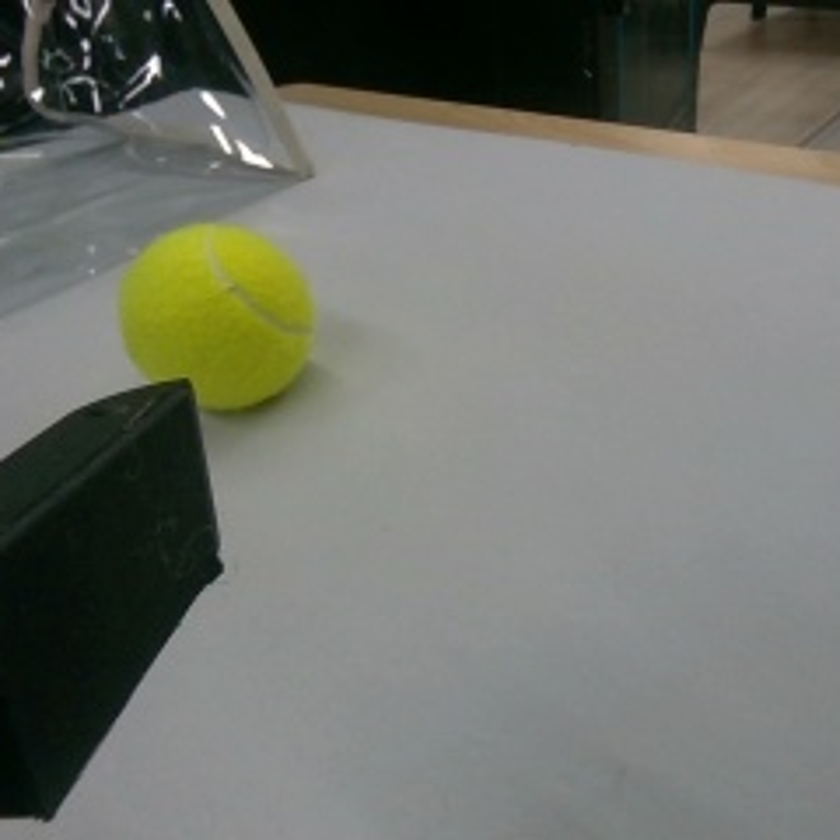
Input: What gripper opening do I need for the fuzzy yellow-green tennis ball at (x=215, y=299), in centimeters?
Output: 6.3 cm
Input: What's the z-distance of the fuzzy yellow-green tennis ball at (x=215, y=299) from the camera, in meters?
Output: 0.248 m
